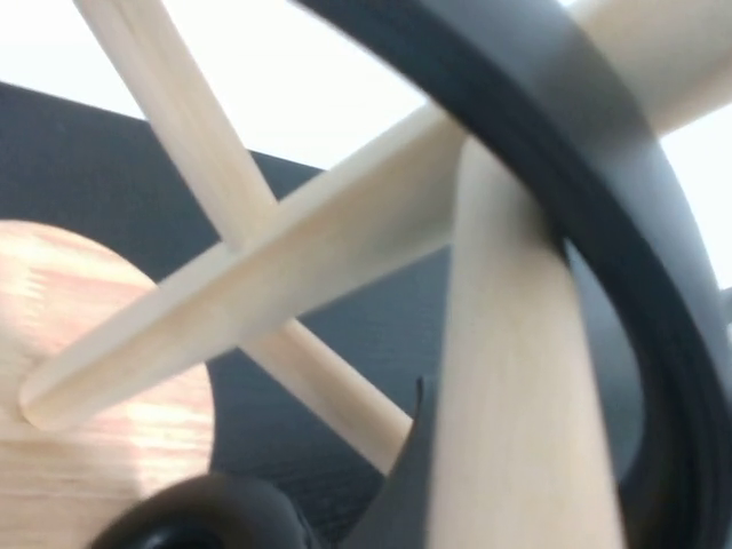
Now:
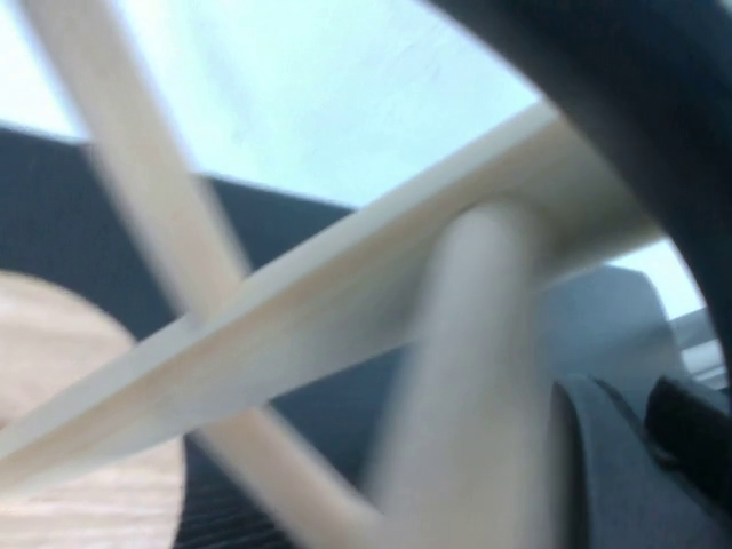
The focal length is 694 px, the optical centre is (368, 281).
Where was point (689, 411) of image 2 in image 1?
on the gripper
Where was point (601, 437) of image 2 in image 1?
on the gripper
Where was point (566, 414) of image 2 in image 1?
on the gripper
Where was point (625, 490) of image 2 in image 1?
on the gripper
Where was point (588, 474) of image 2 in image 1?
on the gripper
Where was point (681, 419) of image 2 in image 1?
on the gripper
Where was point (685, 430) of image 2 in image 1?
on the gripper
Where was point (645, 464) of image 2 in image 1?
on the gripper
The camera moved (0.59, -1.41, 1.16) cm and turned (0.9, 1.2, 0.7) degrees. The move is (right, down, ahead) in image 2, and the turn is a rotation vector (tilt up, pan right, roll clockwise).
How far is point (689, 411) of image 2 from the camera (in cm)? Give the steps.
Match in image 1: it moves with the camera, so can't triangulate
Depth ≈ 10.4 cm
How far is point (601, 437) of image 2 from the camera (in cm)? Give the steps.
Match in image 1: it moves with the camera, so can't triangulate
Depth ≈ 9.5 cm
